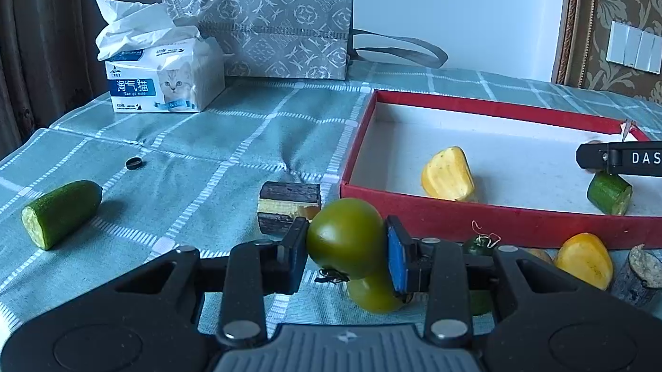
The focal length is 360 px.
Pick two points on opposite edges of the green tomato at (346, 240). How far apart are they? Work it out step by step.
Actual size ≈ 3.1 cm
Opposite edges: (346, 198), (346, 274)
Size in pixels = 274 - 198 = 76 px
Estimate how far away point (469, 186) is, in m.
0.23
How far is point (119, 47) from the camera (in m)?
0.35
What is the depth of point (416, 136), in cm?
34.8
